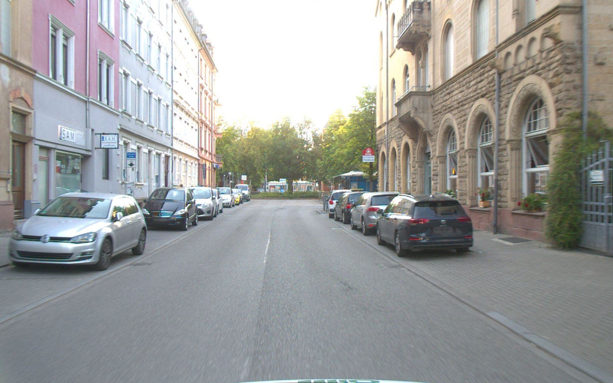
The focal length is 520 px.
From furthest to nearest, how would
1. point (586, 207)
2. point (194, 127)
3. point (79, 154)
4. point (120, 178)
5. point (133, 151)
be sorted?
1. point (194, 127)
2. point (133, 151)
3. point (120, 178)
4. point (79, 154)
5. point (586, 207)

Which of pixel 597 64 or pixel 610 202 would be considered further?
pixel 597 64

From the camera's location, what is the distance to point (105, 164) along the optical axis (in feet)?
82.9

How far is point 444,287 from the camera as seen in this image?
871cm

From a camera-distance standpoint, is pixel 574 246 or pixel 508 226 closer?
pixel 574 246

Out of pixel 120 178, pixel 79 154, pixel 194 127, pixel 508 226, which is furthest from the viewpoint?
pixel 194 127

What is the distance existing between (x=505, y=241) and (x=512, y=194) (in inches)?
77.6

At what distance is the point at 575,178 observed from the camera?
1158 cm

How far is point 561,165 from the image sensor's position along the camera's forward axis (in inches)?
467

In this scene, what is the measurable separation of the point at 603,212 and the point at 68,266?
10788 millimetres

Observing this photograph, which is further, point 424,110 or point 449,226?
point 424,110

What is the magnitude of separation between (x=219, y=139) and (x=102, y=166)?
47.2 meters

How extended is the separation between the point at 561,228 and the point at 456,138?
9165 mm

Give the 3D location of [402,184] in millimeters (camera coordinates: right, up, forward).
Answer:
(4962, 187, 28074)

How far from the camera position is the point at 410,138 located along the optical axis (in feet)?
82.0

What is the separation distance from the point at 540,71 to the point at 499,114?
246 cm

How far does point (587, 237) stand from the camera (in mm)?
11426

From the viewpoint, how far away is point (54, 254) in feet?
31.2

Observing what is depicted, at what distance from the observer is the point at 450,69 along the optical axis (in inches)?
817

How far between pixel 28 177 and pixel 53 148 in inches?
74.2

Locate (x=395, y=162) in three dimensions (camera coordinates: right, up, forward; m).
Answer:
(5.07, 1.49, 31.19)

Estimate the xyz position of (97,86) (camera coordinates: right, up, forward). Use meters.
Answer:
(-9.58, 4.33, 23.07)

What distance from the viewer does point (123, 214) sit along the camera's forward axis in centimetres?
1108
